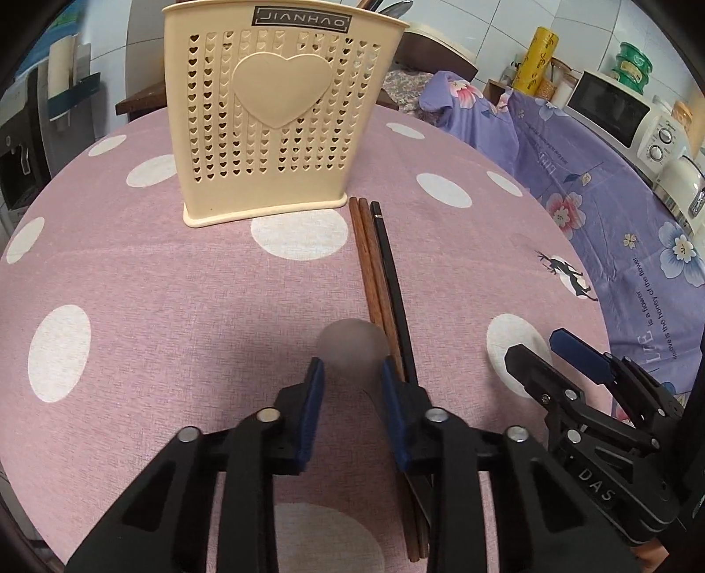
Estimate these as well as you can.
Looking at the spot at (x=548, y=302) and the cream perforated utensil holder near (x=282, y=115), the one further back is the spot at (x=548, y=302).
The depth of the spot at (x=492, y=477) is 6.1 centimetres.
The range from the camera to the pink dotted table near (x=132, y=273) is 13.2 centimetres.
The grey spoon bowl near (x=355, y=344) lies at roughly 14.0 centimetres from the camera.
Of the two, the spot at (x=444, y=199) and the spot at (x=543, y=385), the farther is the spot at (x=444, y=199).
